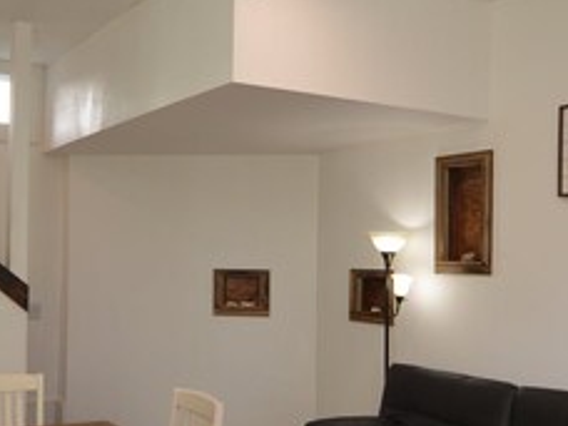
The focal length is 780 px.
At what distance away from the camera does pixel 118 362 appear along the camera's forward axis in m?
5.74

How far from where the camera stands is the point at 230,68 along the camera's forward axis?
3.51 m

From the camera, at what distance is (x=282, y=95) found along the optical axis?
381 centimetres

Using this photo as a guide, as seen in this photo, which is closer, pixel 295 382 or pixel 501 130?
pixel 501 130

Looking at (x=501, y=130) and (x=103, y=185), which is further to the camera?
(x=103, y=185)

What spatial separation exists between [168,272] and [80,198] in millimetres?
876

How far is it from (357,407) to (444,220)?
4.85ft

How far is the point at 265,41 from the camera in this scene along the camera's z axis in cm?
360

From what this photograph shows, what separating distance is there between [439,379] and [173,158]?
2653 mm

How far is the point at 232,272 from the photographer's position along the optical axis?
19.0 feet

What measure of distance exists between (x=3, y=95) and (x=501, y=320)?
4.18 m

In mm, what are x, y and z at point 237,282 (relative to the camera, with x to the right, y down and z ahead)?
(-361, 530, 5792)

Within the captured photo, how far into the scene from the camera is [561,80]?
4.10 metres

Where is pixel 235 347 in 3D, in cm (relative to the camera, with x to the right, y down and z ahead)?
(-38, 101, 573)

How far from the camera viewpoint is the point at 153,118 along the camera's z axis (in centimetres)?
440

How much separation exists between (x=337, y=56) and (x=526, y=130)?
1142 mm

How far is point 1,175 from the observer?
6.11m

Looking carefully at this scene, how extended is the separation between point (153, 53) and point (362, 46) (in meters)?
1.14

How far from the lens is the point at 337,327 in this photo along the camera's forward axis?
18.1 feet

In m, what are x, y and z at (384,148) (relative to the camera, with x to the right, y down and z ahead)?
(0.64, -0.41, 5.13)
